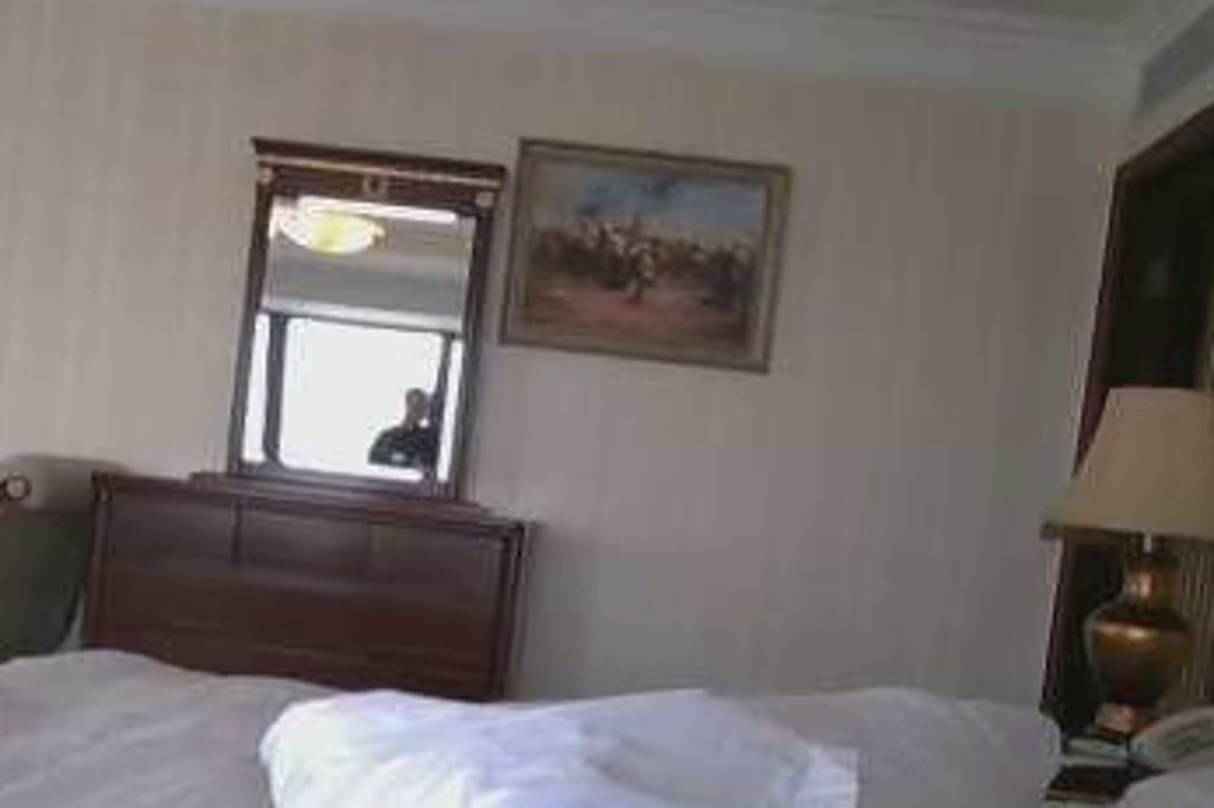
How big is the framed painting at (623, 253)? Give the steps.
Physical size ~ 77.9 cm
Endpoints: (512, 241), (780, 270)
Apparent size = sqrt((780 - 512)**2 + (270 - 241)**2) = 270 px
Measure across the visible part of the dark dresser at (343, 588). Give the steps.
Physical size ~ 111.5 cm
Endpoints: (94, 562), (515, 607)
Apparent size = sqrt((515 - 94)**2 + (607 - 562)**2) = 423 px
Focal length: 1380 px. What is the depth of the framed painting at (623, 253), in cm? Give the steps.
Depth = focal length * physical size / apparent size = 1380 * 77.9 / 270 = 398.2 cm
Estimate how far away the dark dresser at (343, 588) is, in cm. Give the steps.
Depth = focal length * physical size / apparent size = 1380 * 111.5 / 423 = 363.8 cm
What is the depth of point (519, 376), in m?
4.029
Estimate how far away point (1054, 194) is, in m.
3.967
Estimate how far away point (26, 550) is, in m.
3.513
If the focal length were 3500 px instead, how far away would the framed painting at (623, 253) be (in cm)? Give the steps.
Depth = focal length * physical size / apparent size = 3500 * 77.9 / 270 = 1009.8 cm
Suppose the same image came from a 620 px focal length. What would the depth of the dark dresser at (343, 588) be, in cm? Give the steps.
Depth = focal length * physical size / apparent size = 620 * 111.5 / 423 = 163.4 cm
